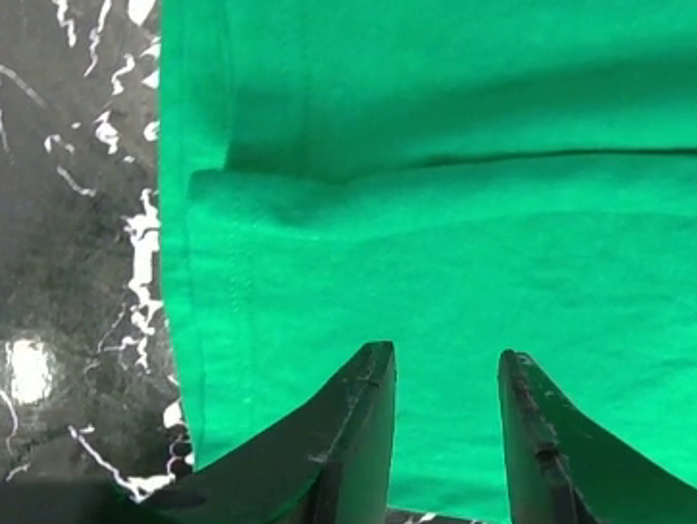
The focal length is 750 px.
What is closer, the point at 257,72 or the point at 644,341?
the point at 257,72

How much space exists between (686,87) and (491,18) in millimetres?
58

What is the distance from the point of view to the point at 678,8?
0.616 ft

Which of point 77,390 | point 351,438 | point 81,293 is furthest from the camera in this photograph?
point 77,390

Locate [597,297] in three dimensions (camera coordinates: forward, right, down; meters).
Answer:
(0.260, 0.089, 0.013)

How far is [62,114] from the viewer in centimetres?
24.1

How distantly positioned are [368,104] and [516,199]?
0.166 ft

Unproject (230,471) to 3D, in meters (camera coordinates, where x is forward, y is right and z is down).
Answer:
(0.085, -0.013, 0.023)

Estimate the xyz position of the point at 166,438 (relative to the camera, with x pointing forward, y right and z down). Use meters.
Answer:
(0.340, -0.078, 0.077)

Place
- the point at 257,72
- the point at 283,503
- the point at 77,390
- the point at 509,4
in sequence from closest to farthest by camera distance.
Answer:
the point at 283,503
the point at 509,4
the point at 257,72
the point at 77,390

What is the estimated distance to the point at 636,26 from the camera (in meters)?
0.192

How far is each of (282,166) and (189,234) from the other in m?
0.054

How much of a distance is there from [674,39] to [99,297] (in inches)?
8.47

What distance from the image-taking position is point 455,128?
0.694 ft

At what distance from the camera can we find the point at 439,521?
36.5 centimetres

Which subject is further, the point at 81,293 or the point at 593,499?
the point at 81,293

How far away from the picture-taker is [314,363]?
0.973ft

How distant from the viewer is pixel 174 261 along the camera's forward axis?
0.270m

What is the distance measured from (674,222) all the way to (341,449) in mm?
184

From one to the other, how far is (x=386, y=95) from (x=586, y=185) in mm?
62

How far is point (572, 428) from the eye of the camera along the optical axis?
0.312 feet

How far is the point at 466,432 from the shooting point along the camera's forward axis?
1.029 ft

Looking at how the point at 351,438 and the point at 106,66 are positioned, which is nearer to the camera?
the point at 351,438
